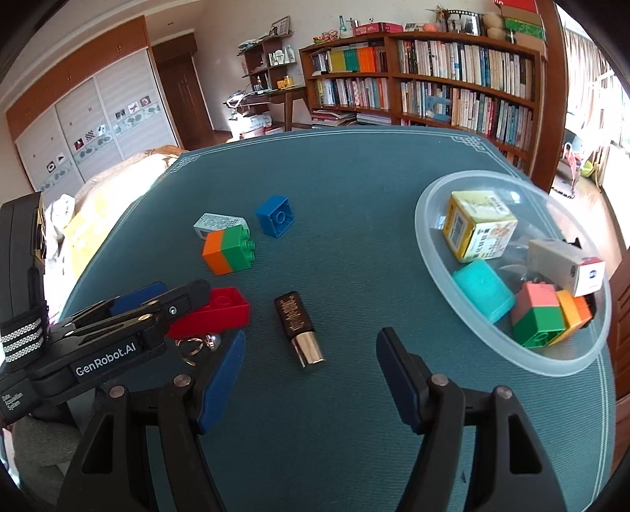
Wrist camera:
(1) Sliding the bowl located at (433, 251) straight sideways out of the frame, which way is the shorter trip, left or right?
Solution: Right
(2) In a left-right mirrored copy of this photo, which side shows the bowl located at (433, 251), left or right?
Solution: Left
